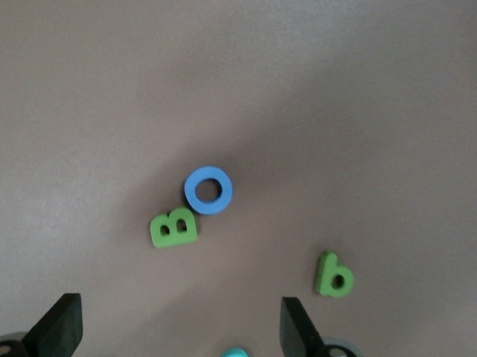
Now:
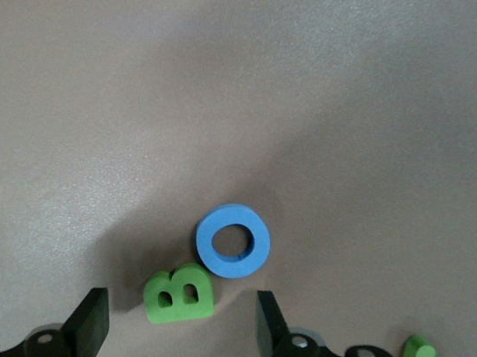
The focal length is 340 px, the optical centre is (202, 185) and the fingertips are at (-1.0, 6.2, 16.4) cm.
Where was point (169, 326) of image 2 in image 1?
[168, 249]
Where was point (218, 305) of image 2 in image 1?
[200, 234]
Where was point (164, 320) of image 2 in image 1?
[164, 245]
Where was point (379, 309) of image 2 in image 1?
[303, 233]
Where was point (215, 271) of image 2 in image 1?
[197, 210]
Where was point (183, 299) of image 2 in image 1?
[177, 230]
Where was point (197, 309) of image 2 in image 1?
[187, 236]
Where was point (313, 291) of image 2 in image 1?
[260, 223]
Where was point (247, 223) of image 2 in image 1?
[217, 178]
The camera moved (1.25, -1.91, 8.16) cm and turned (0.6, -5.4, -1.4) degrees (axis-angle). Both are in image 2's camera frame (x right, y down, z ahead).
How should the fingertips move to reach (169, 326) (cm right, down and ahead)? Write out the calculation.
Same point in image 1: (168, 249)
Lens distortion: small
Without the rotation = (168, 249) rotated by (-0.6, 5.4, 1.4) degrees = (199, 252)
Disparity in y = 252 - 326 = -74 px
Pixels from centre = 252 - 185 = 67 px
Depth = (focal length * move down - pixels from centre * move ahead) / disparity = (340 * (-1.91) - 67 * 8.16) / (-74) = (-649.4 - 546.72) / (-74) = -1196.12 / (-74) = 16.2 cm
Right of the camera = (x - centre x) * depth / focal length = (169 - 202) * 16.2 / 340 = -1.6 cm
Down from the camera = (y - centre y) * depth / focal length = (326 - 185) * 16.2 / 340 = 6.7 cm
Offset = (right, down, depth) - fingertips = (-1.6, 6.7, 16.2) - (-1.0, 6.2, 16.4) = (-0.6, 0.5, -0.2) cm
Between the fingers? yes
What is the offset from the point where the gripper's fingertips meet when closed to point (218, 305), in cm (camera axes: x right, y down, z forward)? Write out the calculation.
Same point in image 1: (200, 234)
Lens distortion: small
Without the rotation = (200, 234) rotated by (-0.6, 5.4, 1.4) degrees = (231, 238)
Disparity in y = 238 - 305 = -67 px
Pixels from centre = 238 - 185 = 53 px
Depth = (focal length * move down - pixels from centre * move ahead) / disparity = (340 * (-1.91) - 53 * 8.16) / (-67) = (-649.4 - 432.48) / (-67) = -1081.88 / (-67) = 16.1 cm
Right of the camera = (x - centre x) * depth / focal length = (218 - 202) * 16.1 / 340 = 0.8 cm
Down from the camera = (y - centre y) * depth / focal length = (305 - 185) * 16.1 / 340 = 5.7 cm
Offset = (right, down, depth) - fingertips = (0.8, 5.7, 16.1) - (-1.0, 6.2, 16.4) = (1.8, -0.5, -0.3) cm
Between the fingers? yes
